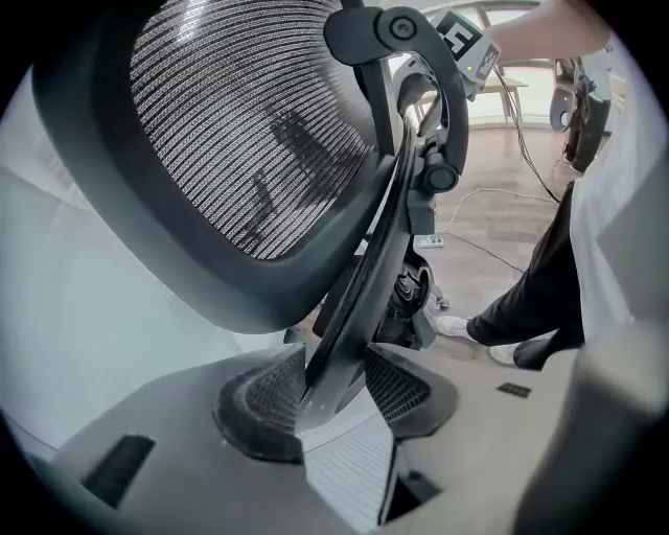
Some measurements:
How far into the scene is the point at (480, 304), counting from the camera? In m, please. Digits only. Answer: 0.722
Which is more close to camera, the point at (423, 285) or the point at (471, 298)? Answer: point at (423, 285)
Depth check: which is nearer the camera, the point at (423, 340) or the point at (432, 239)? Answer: point at (423, 340)
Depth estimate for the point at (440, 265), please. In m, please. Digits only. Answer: 0.973
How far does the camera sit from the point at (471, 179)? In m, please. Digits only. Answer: 1.111
